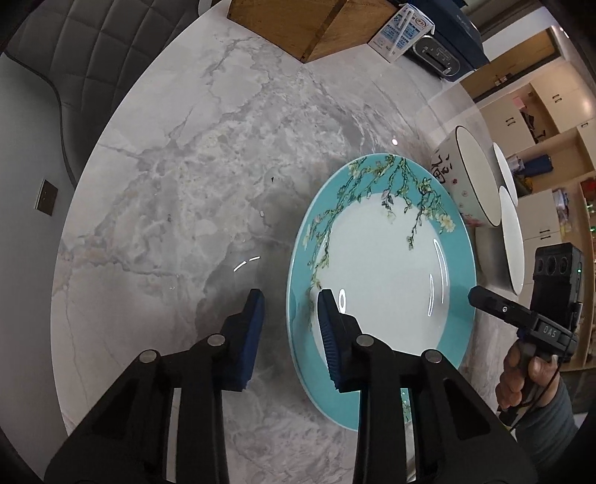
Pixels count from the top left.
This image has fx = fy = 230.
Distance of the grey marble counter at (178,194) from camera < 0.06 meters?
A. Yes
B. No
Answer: B
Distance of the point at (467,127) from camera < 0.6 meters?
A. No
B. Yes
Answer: B
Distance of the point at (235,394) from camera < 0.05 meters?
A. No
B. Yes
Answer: A
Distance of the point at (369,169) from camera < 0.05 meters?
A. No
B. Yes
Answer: A
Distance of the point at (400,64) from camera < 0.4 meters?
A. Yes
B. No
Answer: A
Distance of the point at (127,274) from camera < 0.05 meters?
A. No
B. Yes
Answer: A
